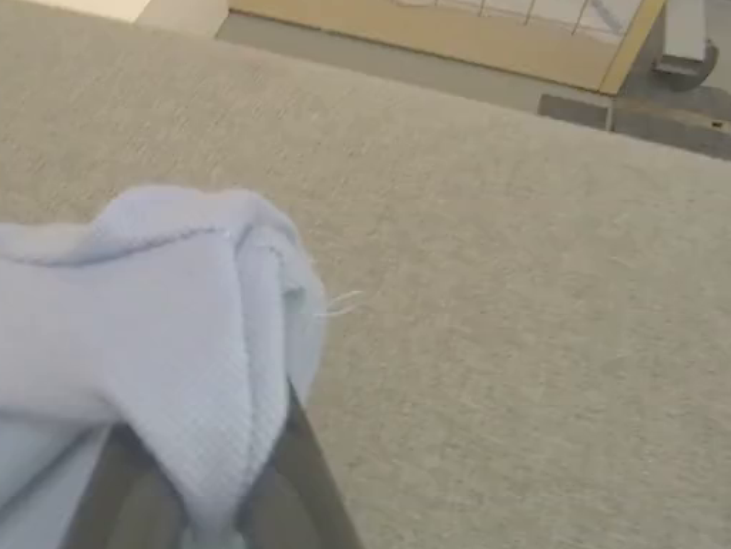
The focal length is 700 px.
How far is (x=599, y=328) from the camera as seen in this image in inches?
10.55

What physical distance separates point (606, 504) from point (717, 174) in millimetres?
163

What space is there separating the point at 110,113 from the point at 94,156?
2.9 centimetres

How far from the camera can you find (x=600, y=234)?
29.6cm

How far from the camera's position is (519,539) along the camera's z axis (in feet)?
0.72

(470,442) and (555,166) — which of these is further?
(555,166)

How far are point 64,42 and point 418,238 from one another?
204 mm

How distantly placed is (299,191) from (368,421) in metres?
0.10

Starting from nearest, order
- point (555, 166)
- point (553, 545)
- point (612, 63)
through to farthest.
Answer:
point (553, 545), point (555, 166), point (612, 63)

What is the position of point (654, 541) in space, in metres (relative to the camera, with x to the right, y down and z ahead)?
(0.080, 0.076, 0.228)

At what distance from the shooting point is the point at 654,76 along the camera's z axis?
33.82 inches

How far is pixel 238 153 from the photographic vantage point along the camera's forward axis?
0.30m

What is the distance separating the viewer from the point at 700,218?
30.9 centimetres

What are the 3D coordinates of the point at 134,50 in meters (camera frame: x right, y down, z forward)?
(-0.112, -0.112, 0.332)

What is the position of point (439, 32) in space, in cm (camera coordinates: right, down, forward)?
(8.5, -28.4, 86.0)

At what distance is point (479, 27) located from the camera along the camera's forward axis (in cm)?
84.0

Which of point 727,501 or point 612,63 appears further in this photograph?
point 612,63

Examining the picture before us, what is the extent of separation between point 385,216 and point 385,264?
24 mm

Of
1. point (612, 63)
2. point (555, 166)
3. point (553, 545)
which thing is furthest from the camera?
point (612, 63)

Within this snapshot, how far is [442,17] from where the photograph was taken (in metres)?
0.84

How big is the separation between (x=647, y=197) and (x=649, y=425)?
103 mm

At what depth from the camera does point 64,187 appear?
0.877 ft

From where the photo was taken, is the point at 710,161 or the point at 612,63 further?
the point at 612,63
